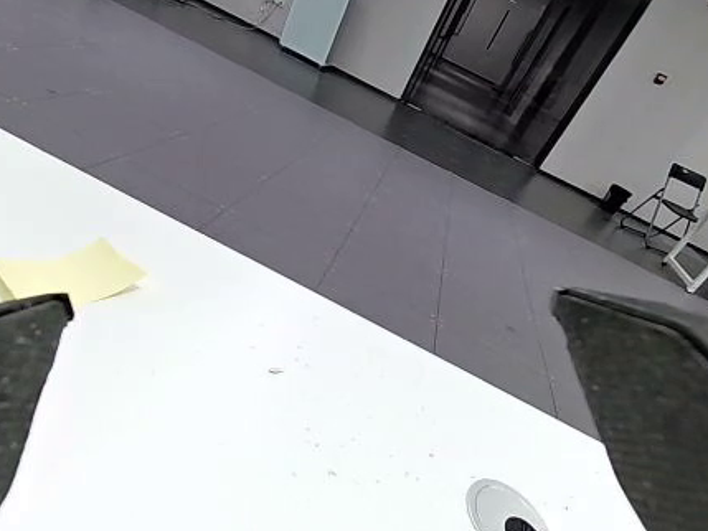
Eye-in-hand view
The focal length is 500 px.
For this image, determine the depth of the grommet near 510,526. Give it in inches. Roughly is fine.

About 13 inches

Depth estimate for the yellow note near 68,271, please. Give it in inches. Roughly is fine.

About 14 inches

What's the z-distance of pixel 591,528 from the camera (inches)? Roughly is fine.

About 14 inches

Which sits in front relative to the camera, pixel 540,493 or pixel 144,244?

Pixel 540,493

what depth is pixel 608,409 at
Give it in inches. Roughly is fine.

About 3 inches

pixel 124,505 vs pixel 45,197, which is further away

Pixel 45,197

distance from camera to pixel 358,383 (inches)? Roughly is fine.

About 15 inches

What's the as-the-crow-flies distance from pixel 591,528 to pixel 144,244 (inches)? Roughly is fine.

About 16 inches

